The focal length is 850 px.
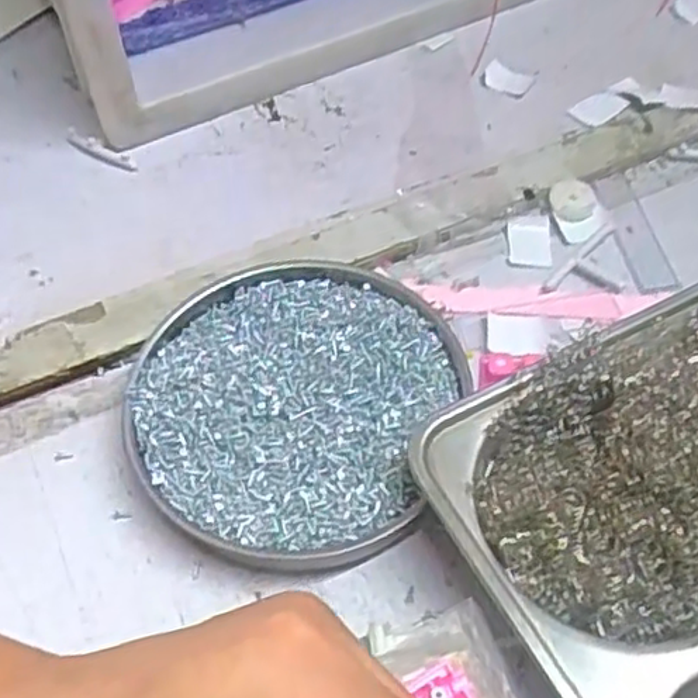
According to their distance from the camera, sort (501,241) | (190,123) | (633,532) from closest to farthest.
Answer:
1. (633,532)
2. (501,241)
3. (190,123)

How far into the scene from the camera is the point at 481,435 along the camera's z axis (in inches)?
12.16

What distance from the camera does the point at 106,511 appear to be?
0.340 m

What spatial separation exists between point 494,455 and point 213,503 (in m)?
0.107

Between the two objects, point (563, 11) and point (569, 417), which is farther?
point (563, 11)

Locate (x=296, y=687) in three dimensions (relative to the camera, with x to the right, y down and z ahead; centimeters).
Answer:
(-1.1, 7.0, 17.6)

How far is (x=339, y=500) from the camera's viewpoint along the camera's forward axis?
0.319 meters

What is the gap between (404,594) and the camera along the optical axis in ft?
1.036

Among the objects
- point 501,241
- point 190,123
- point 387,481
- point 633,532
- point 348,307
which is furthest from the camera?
point 190,123

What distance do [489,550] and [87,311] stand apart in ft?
0.705

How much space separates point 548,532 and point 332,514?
7.9 cm

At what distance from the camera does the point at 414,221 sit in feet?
1.364

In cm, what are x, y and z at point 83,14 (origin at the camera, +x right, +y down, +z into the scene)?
(-12.0, -15.2, 38.6)

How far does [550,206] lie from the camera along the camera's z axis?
1.385ft

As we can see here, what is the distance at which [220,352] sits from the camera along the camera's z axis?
354 mm

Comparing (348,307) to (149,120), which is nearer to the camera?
(348,307)

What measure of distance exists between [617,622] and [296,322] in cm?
17.3

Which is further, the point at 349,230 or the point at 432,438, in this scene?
the point at 349,230

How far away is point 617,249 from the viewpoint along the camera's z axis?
0.409 meters

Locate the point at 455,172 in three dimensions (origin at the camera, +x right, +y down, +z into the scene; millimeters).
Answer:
(54, -91, 435)

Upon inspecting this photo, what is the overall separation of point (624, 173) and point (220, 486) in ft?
0.866

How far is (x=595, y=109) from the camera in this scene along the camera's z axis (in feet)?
1.519

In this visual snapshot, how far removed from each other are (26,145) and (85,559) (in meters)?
0.245
